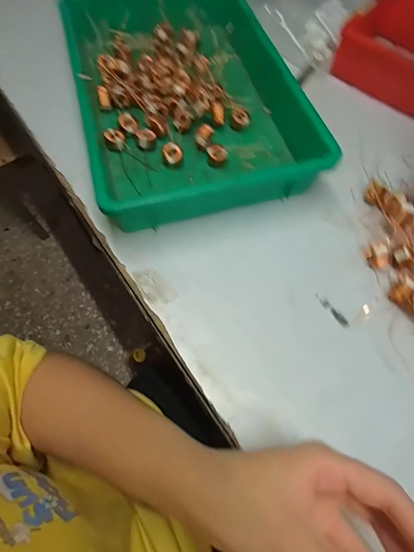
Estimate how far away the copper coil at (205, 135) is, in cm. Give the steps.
Edges: (208, 124), (199, 148)
Physical span ~ 3.1 cm
Apparent span = sqrt((208 - 199)**2 + (148 - 124)**2) = 26 px
Focal length ~ 320 px
Depth = focal length * physical span / apparent span = 320 * 3.1 / 26 = 38.2 cm
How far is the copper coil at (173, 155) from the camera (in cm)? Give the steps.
Edges: (172, 142), (172, 166)
Physical span ~ 2.9 cm
Apparent span = 166 - 142 = 24 px
Depth = focal length * physical span / apparent span = 320 * 2.9 / 24 = 38.7 cm
